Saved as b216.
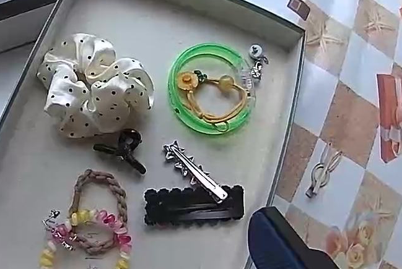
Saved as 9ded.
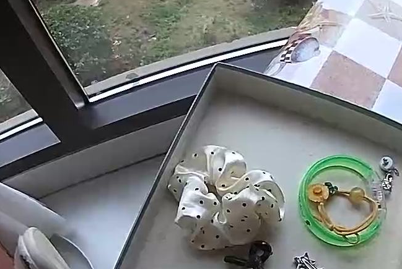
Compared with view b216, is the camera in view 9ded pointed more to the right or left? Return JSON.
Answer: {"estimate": "left"}
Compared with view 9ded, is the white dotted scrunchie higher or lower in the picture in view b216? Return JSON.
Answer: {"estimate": "higher"}
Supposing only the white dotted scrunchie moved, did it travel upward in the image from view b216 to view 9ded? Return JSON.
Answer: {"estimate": "no"}
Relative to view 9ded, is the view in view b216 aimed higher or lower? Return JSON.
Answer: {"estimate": "lower"}
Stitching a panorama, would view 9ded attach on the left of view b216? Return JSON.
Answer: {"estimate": "yes"}
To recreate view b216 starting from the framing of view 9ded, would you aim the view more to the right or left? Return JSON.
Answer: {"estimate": "right"}
